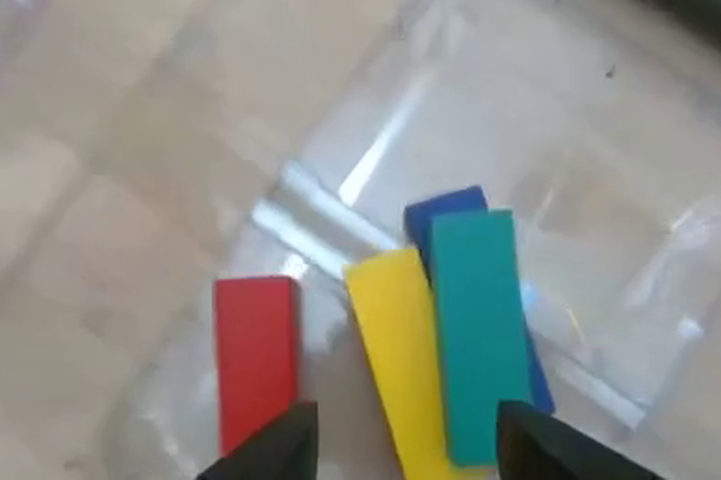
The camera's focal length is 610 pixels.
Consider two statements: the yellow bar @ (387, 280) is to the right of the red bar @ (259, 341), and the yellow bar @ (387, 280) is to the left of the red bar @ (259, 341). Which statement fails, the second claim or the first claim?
the second claim
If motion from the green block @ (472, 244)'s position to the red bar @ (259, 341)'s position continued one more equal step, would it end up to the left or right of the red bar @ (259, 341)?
left
